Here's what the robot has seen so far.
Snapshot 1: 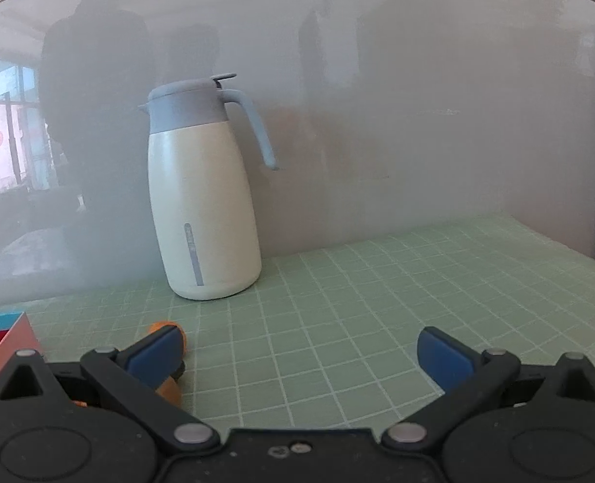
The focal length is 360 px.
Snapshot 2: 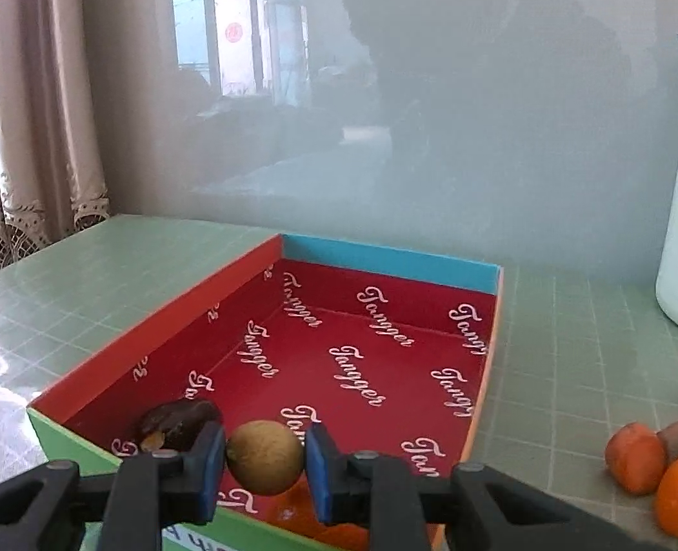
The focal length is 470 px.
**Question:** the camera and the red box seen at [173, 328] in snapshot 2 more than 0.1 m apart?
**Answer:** Yes.

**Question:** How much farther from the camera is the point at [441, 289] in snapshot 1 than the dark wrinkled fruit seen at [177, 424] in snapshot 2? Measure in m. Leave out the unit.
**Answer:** 0.194

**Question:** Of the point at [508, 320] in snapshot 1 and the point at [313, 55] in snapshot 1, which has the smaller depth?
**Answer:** point at [508, 320] in snapshot 1

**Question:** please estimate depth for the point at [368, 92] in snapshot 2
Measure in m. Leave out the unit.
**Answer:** 0.488

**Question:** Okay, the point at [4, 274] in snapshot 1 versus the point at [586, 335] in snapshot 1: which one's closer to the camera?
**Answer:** point at [586, 335] in snapshot 1

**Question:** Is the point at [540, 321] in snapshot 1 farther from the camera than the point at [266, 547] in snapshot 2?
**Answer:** Yes.

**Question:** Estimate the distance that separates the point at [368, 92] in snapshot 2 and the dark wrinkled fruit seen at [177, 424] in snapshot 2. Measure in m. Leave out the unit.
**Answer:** 0.410

